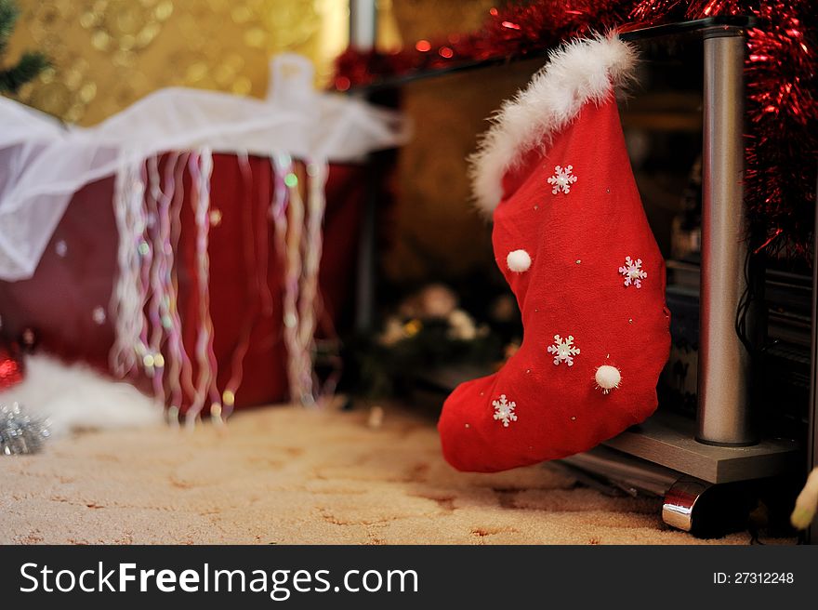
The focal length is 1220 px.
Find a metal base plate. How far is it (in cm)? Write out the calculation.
Position in the image: (703, 457)
Edges: (604, 443), (796, 467)
Apparent size = sqrt((796 - 604)**2 + (467 - 443)**2) = 193 px
True size ~ 17.6 cm
Distance = focal length * true size / apparent size = 1220 * 17.6 / 193 = 111.3 cm
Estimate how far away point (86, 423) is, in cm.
139.9
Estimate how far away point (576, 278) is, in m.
1.118
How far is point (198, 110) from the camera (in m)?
1.422
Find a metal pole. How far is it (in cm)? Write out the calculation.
Position in the image: (722, 250)
Edges: (722, 27), (722, 444)
Apparent size = 444 - 27 = 417 px
True size ~ 37.8 cm
Distance = focal length * true size / apparent size = 1220 * 37.8 / 417 = 110.6 cm
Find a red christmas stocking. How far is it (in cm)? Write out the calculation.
Position in the image: (564, 271)
Edges: (549, 457), (587, 40)
Apparent size = sqrt((587 - 549)**2 + (457 - 40)**2) = 419 px
True size ~ 38.9 cm
Distance = focal length * true size / apparent size = 1220 * 38.9 / 419 = 113.3 cm
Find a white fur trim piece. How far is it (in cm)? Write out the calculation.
Position in the image: (547, 109)
Edges: (472, 183), (617, 38)
Apparent size = sqrt((617 - 472)**2 + (183 - 38)**2) = 205 px
True size ~ 19.5 cm
Distance = focal length * true size / apparent size = 1220 * 19.5 / 205 = 116.0 cm
